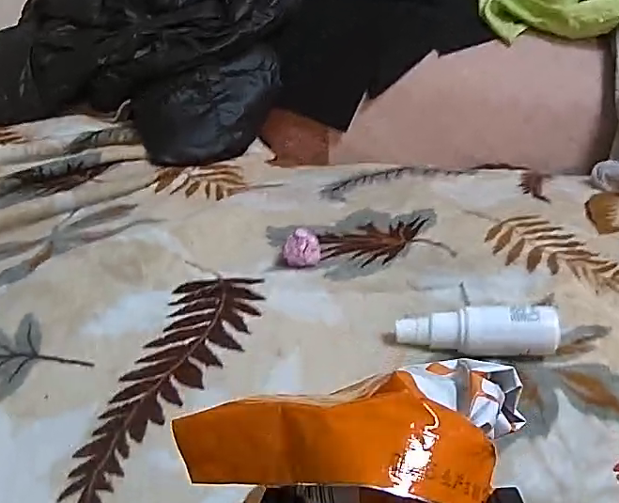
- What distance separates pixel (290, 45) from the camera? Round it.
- 0.69 m.
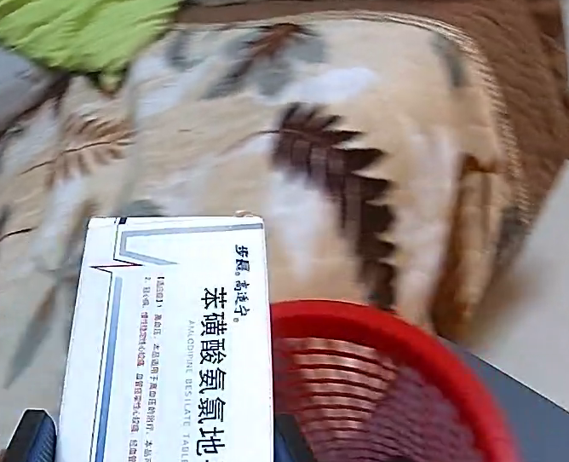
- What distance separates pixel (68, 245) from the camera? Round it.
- 0.37 m.
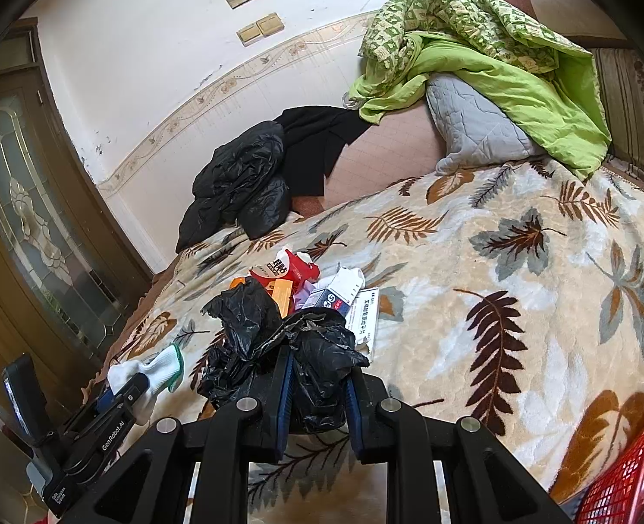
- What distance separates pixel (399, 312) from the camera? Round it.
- 0.29 m.
